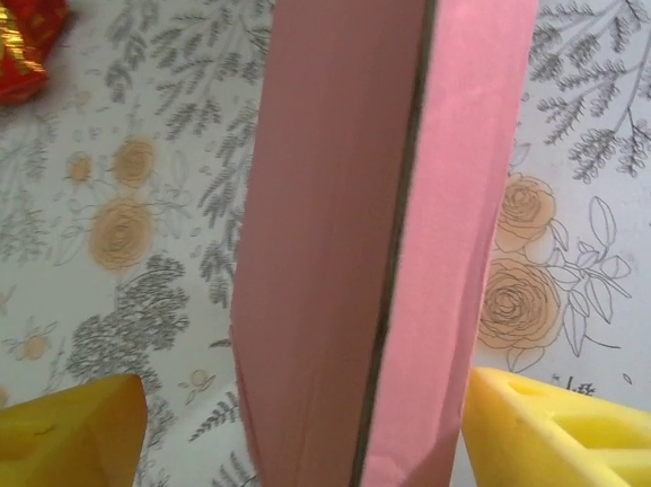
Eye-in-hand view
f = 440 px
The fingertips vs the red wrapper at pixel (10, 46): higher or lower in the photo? Lower.
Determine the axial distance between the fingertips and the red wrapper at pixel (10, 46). About 20.7 centimeters.
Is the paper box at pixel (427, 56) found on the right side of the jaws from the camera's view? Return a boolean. True
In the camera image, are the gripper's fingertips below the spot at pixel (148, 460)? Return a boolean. False.
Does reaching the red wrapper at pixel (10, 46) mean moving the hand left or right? Left.
